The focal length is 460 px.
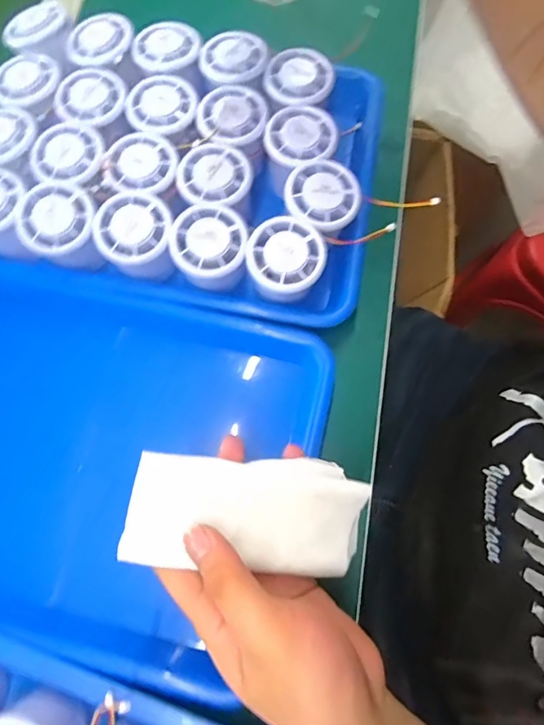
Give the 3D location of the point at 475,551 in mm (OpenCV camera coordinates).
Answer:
(149, 139, 336)

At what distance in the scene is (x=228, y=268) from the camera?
33.1 cm

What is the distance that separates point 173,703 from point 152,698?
0.043 ft

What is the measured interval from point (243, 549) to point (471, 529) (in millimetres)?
190

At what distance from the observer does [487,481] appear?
352 millimetres

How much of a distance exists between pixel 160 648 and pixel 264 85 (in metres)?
0.429

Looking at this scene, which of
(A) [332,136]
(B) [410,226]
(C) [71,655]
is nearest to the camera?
(C) [71,655]

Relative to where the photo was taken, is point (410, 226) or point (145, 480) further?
point (410, 226)

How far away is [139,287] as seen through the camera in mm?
354

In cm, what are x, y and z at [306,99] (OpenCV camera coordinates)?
(2.8, -21.1, 36.7)

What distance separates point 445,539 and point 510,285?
0.541m

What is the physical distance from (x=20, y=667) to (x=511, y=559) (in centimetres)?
32.9

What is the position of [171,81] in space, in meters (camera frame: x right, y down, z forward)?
(-0.081, -0.227, 0.370)

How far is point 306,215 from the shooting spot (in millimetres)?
340

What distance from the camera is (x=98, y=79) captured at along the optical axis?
1.212 feet

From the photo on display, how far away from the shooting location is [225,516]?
260 mm

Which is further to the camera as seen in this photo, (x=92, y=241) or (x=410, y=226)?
(x=410, y=226)

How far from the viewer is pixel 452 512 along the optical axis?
36.8 cm

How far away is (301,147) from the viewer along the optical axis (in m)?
0.353

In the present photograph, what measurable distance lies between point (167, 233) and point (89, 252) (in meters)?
0.059

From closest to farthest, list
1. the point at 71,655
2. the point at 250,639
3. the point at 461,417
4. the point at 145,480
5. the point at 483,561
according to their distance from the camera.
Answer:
the point at 250,639
the point at 145,480
the point at 71,655
the point at 483,561
the point at 461,417

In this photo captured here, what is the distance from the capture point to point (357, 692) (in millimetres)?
218

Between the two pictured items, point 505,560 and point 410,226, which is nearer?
point 505,560
